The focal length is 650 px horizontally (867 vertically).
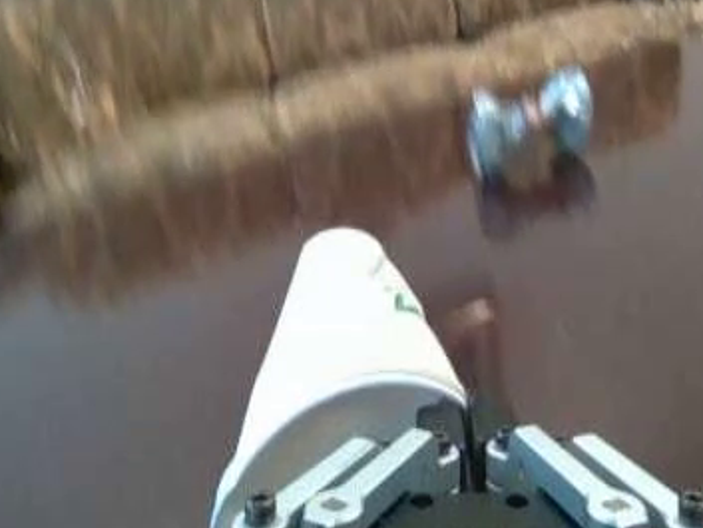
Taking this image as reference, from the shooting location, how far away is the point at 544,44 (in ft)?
4.640

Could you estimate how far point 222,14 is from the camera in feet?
5.636

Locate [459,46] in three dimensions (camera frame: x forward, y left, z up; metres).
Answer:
(1.616, -0.276, 0.418)

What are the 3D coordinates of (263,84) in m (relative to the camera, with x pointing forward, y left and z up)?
(1.734, 0.228, 0.360)

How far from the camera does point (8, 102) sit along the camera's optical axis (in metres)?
1.321

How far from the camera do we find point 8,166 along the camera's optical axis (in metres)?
1.280

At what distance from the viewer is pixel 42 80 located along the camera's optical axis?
1.367m

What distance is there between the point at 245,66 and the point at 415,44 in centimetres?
45.7

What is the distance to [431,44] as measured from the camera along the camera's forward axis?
1760 millimetres

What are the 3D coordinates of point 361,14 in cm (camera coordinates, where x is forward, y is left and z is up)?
(173.9, -3.0, 50.9)

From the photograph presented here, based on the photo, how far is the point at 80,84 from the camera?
57.95 inches

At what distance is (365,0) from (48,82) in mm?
791

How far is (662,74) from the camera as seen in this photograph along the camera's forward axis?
2.417ft

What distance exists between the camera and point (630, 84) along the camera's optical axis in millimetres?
734
